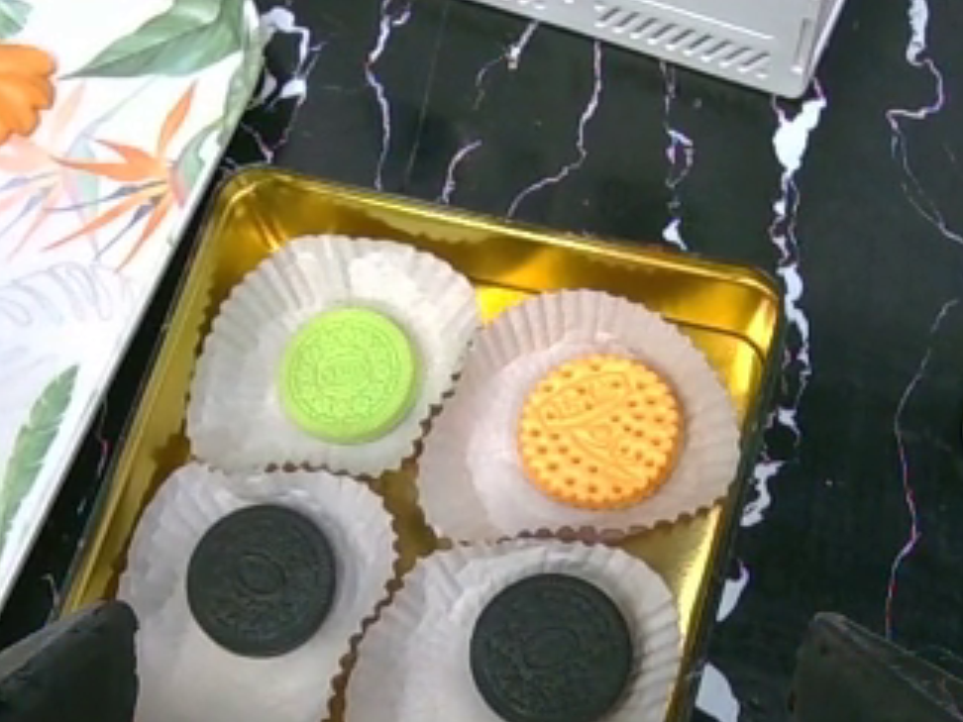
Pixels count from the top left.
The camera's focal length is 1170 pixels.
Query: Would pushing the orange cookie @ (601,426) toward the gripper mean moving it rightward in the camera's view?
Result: no
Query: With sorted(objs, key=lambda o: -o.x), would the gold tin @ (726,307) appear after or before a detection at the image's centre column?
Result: before
